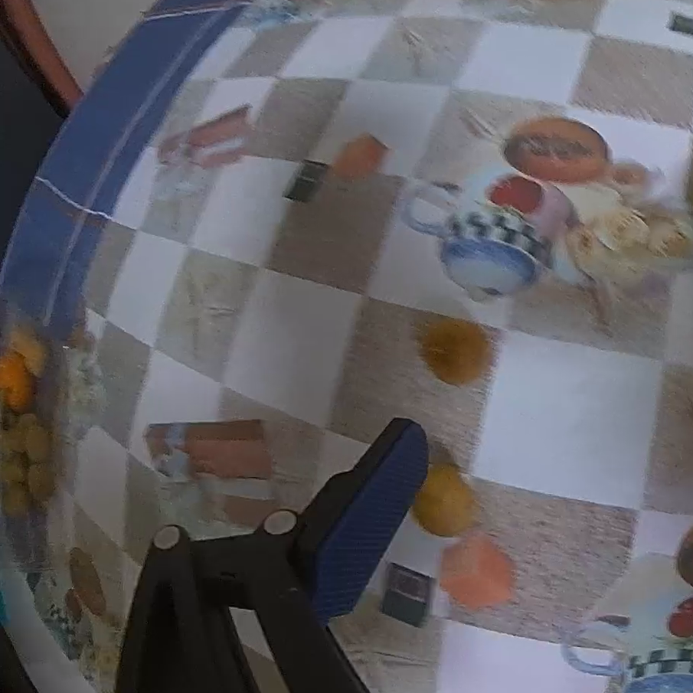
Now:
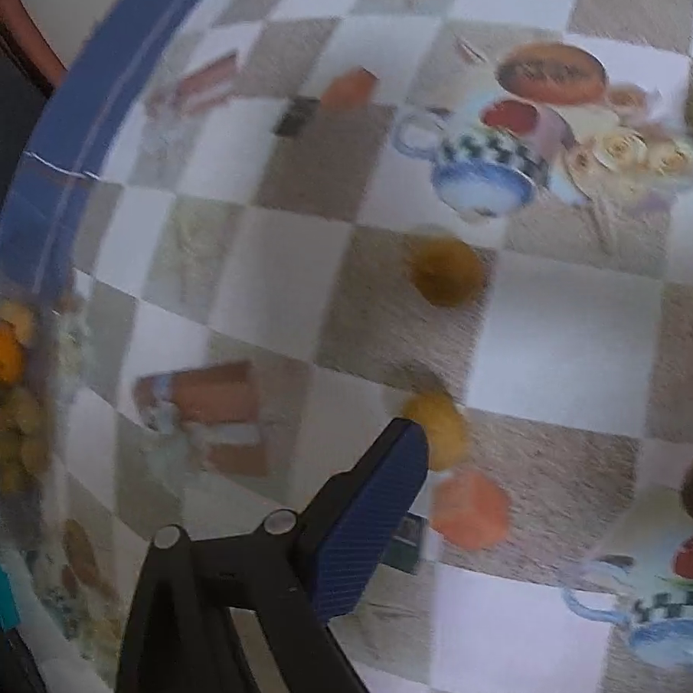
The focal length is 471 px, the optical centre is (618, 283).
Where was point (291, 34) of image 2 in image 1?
[302, 93]
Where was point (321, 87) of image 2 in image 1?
[332, 153]
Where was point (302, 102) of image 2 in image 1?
[313, 167]
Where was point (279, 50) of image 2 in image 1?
[291, 109]
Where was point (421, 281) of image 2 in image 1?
[430, 356]
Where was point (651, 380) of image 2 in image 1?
[648, 455]
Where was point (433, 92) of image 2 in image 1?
[441, 165]
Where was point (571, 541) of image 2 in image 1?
[571, 602]
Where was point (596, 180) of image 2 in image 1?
[599, 261]
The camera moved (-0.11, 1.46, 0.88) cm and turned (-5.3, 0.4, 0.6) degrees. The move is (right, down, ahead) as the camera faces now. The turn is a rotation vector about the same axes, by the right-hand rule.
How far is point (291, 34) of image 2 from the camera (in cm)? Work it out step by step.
Match in image 1: (302, 93)
Lens distortion: too large to triangulate
Depth by eye ≈ 20.2 cm
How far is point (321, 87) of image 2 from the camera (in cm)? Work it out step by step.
Match in image 1: (332, 153)
Lens distortion: too large to triangulate
Depth by eye ≈ 19.3 cm
